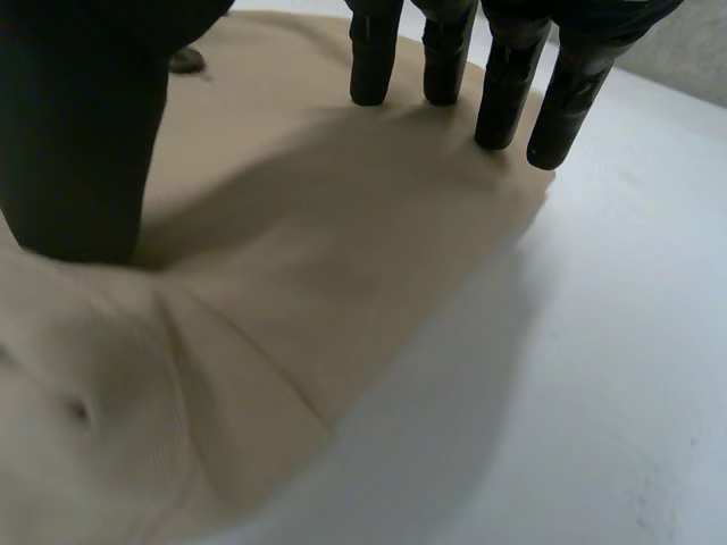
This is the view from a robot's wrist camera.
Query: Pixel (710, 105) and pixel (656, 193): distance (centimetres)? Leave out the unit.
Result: 23.6
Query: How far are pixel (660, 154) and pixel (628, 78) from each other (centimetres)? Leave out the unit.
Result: 16.2
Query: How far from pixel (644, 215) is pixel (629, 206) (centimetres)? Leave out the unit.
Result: 1.2
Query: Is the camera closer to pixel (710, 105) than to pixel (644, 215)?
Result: no
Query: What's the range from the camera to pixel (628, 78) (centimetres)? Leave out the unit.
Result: 51.3
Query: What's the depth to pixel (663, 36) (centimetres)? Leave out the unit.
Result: 50.9
